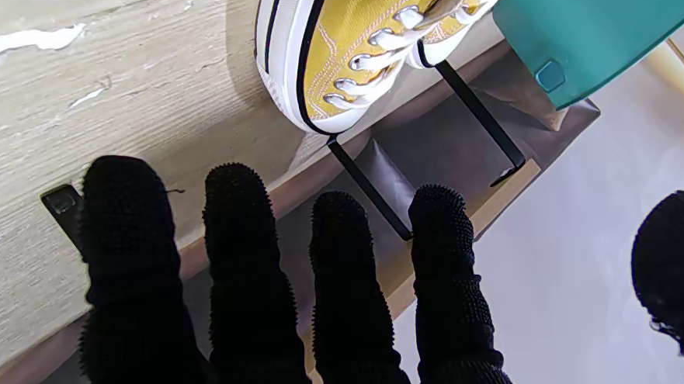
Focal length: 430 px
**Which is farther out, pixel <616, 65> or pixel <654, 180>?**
pixel <654, 180>

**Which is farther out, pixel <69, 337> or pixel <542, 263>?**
pixel <542, 263>

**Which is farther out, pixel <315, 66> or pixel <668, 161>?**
pixel <668, 161>

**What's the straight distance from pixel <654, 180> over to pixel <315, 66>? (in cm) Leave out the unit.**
75.8

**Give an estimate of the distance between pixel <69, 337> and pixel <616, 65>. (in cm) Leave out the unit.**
58.4

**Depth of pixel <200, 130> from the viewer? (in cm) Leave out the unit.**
26.6

